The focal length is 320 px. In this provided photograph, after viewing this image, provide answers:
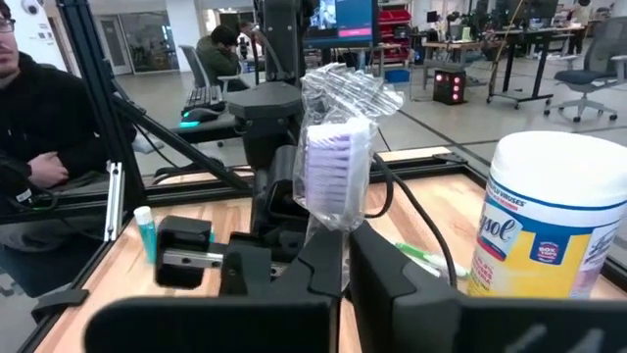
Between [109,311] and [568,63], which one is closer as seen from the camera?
[109,311]

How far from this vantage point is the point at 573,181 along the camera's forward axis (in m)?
0.25

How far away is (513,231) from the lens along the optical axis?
0.961 ft

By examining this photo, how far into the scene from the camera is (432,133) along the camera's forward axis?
3.73 metres

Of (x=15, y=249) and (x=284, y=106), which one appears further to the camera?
(x=15, y=249)

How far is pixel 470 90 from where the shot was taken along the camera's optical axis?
17.780 ft

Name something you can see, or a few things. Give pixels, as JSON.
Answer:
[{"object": "wrapped toothbrush", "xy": [336, 168]}]

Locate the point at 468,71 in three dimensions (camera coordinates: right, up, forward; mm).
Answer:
(2722, 1871, 5548)

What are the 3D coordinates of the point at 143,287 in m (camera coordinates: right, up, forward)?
(-0.244, -0.157, 0.455)

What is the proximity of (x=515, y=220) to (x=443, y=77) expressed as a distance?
5178mm

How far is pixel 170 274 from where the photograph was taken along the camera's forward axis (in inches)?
9.04

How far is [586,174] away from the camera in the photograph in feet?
0.82

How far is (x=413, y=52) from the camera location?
597.6 centimetres

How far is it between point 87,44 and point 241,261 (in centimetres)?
54.9

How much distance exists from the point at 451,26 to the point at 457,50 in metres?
0.39

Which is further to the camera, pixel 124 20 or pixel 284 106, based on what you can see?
pixel 124 20

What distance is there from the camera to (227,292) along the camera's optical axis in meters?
0.21

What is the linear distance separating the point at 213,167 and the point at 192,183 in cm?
9.6
